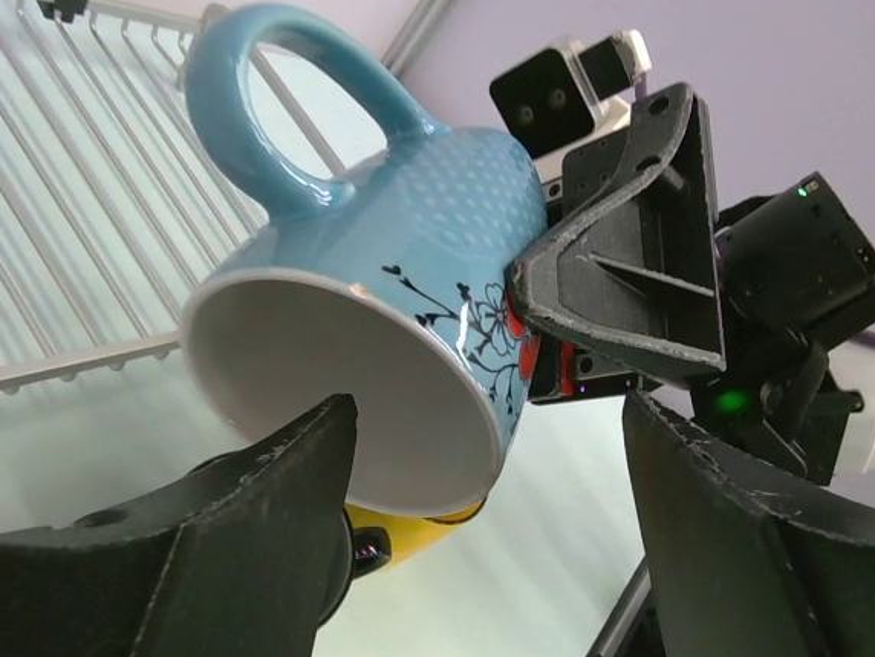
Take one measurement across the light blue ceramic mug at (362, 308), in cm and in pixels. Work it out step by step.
Real span: about 11.6 cm
Edges: (359, 505), (367, 53)
Span in pixels = sqrt((367 - 359)^2 + (505 - 53)^2) = 452 px
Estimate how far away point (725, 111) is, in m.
0.682
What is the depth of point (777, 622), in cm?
6.9
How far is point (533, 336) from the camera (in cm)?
15.0
